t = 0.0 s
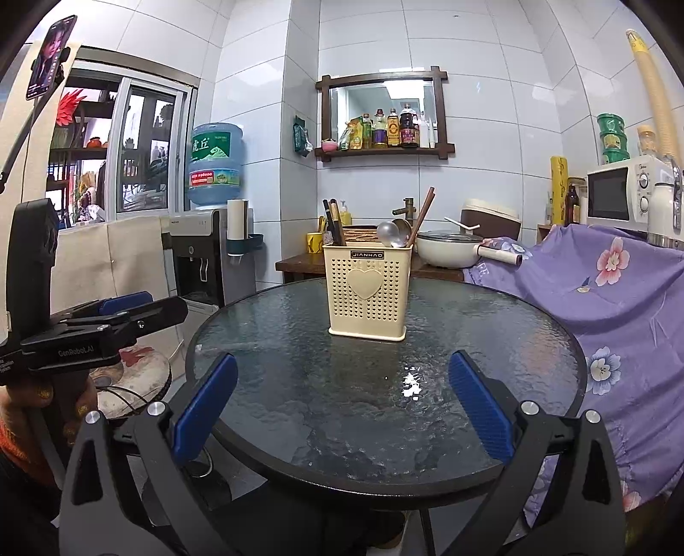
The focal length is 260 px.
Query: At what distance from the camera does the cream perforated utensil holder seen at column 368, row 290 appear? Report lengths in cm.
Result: The camera is 42.5 cm from the cream perforated utensil holder seen at column 368, row 290.
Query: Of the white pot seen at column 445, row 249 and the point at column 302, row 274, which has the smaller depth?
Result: The white pot seen at column 445, row 249 sits closer.
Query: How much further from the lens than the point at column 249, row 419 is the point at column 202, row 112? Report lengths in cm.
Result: By about 88.7 cm.
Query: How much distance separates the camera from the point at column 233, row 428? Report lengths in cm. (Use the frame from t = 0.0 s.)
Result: About 23.3 cm.
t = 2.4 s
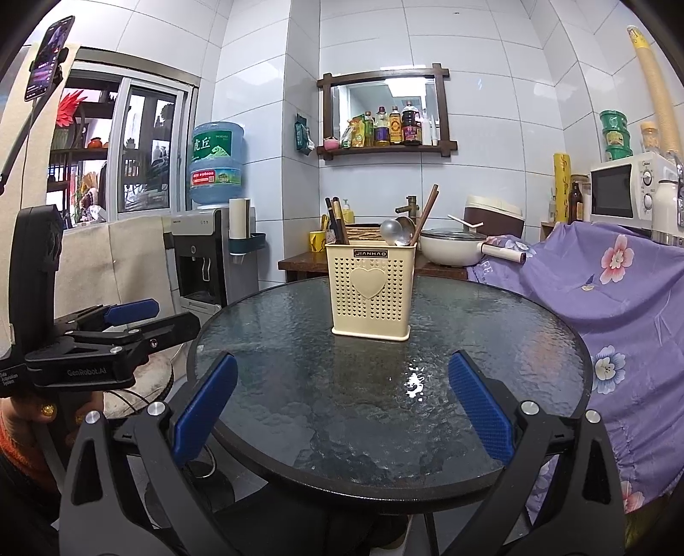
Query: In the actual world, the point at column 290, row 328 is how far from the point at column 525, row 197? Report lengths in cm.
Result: My estimate is 135.9 cm.
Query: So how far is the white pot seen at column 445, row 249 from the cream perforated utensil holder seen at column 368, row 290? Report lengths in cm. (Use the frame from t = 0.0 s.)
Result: 62.8 cm
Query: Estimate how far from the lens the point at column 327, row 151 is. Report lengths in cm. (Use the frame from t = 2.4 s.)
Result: That's 135.5 cm.
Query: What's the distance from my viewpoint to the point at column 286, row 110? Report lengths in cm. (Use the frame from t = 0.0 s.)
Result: It's 109.8 cm away.
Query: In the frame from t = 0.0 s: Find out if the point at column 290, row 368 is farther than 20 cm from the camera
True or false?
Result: true
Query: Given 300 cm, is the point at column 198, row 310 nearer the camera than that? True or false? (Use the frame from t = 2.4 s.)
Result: true
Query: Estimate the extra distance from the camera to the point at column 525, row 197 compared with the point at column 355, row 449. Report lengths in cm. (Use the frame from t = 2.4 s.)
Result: It's 90.8 cm farther away.
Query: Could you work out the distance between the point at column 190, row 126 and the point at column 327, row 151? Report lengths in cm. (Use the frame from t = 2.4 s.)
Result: They're about 79.9 cm apart.
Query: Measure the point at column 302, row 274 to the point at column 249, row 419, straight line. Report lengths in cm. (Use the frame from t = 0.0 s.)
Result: That's roughly 93.8 cm.
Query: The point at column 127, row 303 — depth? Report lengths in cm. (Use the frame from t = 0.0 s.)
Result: That's 19.2 cm.
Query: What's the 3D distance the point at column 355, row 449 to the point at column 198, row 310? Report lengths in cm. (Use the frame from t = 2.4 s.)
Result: I'd say 114.3 cm.
